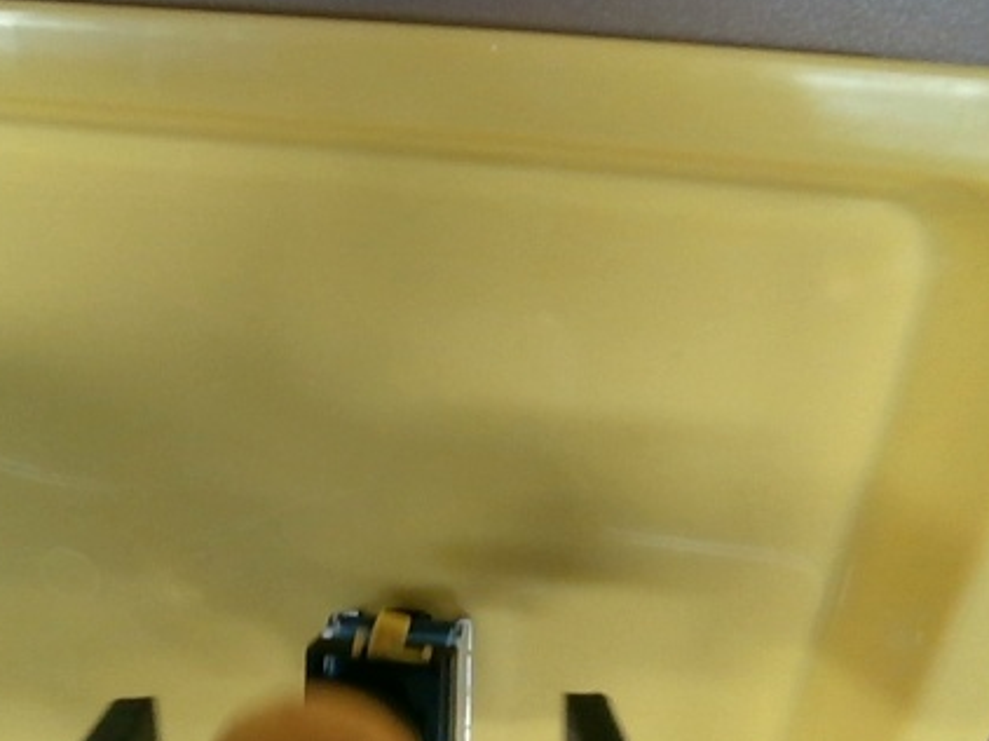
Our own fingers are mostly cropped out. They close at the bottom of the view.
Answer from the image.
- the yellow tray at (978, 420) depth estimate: 14.9 centimeters.
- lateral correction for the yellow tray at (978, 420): Right.
